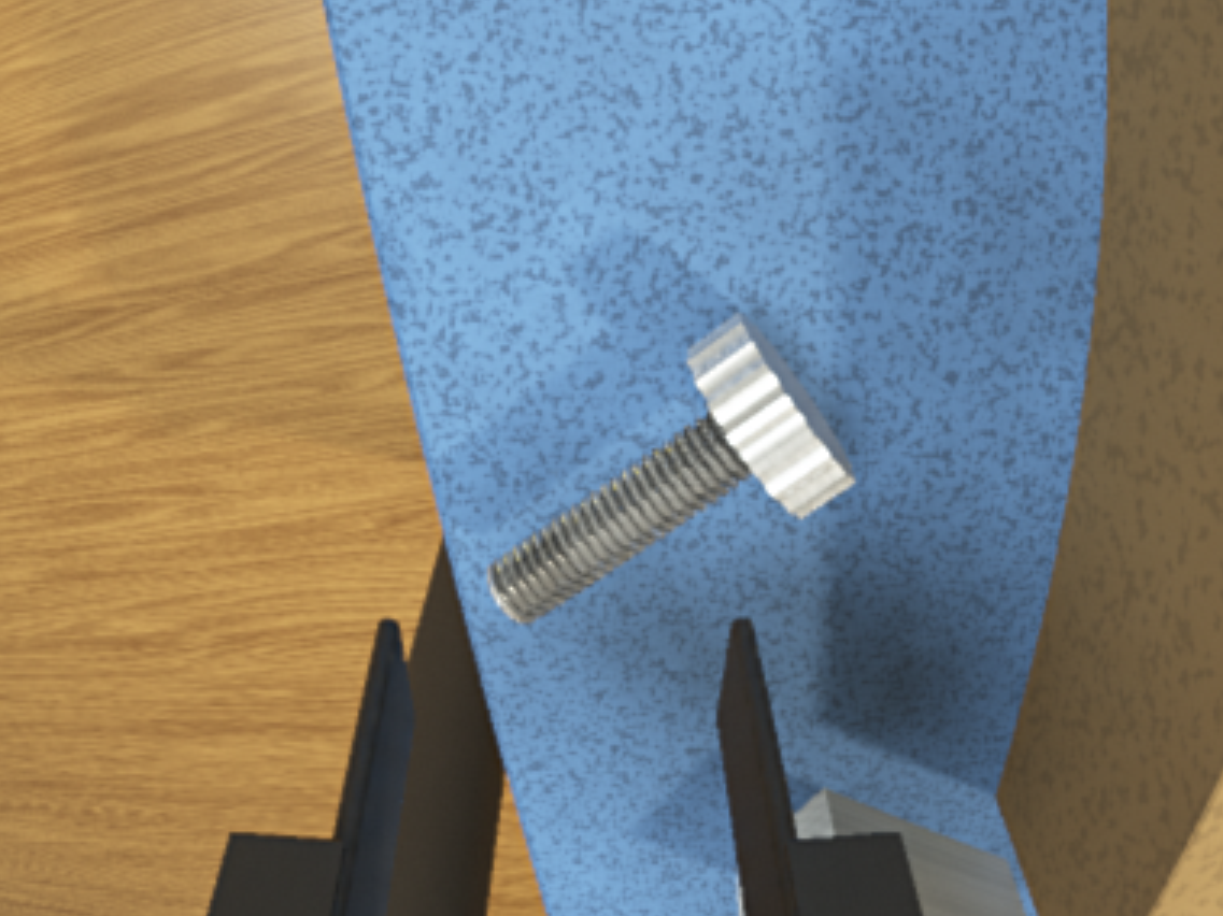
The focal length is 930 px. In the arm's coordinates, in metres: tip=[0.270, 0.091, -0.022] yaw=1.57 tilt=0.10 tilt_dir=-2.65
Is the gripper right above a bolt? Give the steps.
Bolt: pixel (685, 475)
Spot straight below the gripper: (580, 437)
Gap right in the image: about 0.020 m
Gap up in the image: about 0.005 m (measured parallel to the ground, though from here the point appears below the landing spot)
Image right, in the arm's axes = (cos(yaw), sin(yaw)) = (cos(1.57), sin(1.57)) = (0.001, 1.000)
Image up, in the arm's axes = (-sin(yaw), cos(yaw)) = (-1.000, 0.001)
Move = gap right * image right + gap up * image up = 0.020 * (0.001, 1.000) + 0.005 * (-1.000, 0.001) = (-0.005, 0.020) m
Goal = tip + move = (0.270, 0.091) + (-0.005, 0.020) = (0.265, 0.111) m
Length of the move = sqrt((-0.005)^2 + 0.020^2) = 0.021 m
Lined up (within 0.02 m)? 0.021 >= 0.02, so no
